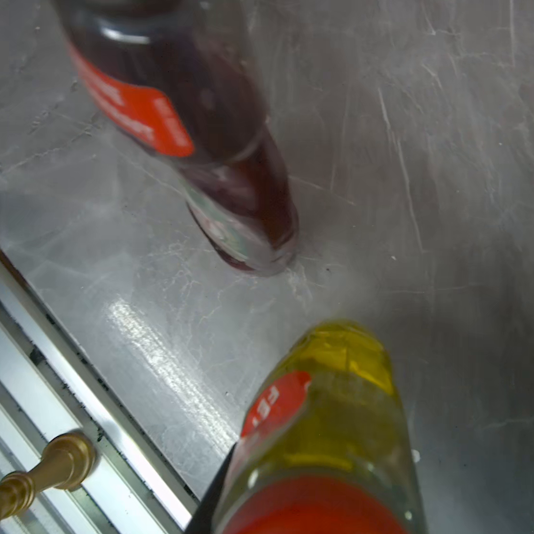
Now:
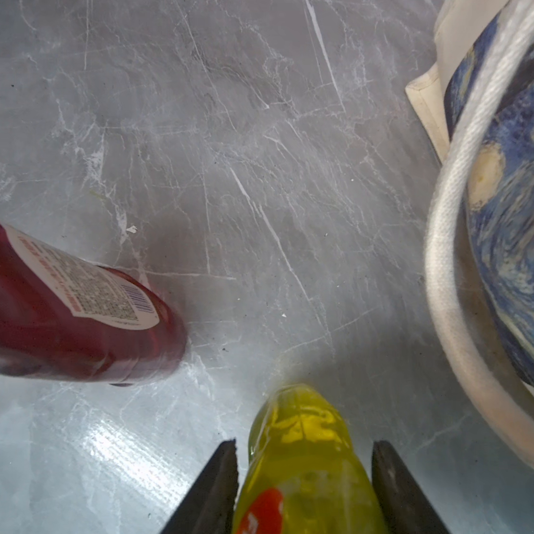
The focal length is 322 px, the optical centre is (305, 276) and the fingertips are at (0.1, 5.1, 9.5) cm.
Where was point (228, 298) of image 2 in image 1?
[344, 221]
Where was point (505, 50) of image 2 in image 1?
out of view
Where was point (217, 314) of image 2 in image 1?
[330, 233]
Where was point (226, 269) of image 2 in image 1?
[349, 192]
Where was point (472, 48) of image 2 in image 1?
out of view
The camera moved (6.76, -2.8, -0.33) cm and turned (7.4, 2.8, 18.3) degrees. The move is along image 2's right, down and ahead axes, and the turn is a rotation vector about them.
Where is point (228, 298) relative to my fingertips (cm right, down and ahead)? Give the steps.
Same point in image 1: (344, 221)
Lens distortion: small
With the camera's turn undone = (344, 221) rotated by (-7.4, -2.8, -18.3) degrees = (316, 256)
Shift in x = 316 − 228 = 88 px
Pixels from centre = 316 − 305 = 11 px
Depth = (focal length × move right − pixels from centre × move ahead) ÷ shift = (322 × 6.76 − 11 × (-0.33)) ÷ 88 = (2176.72 − (-3.63)) ÷ 88 = 2180.35 ÷ 88 = 24.8 cm
Right of the camera = (x − centre x) × depth ÷ focal length = (228 − 305) × 24.8 ÷ 322 = -5.9 cm
Down from the camera = (y − centre y) × depth ÷ focal length = (298 − 276) × 24.8 ÷ 322 = 1.7 cm
From the fingertips = (right, down, depth) − fingertips = (-5.9, 1.7, 24.8) − (0.1, 5.1, 9.5) = (-6.0, -3.4, 15.3) cm
Between the fingers? no
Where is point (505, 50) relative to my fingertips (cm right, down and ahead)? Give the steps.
Same point in image 1: out of view, so can't triangulate
Depth by eye ≈ 11.0 cm
Right of the camera ≈ 6.9 cm
Down from the camera ≈ -7.2 cm
From the fingertips = (right, down, depth) − fingertips = (6.9, -7.2, 11.0) − (0.1, 5.1, 9.5) = (6.8, -12.3, 1.5) cm
Between the fingers? no
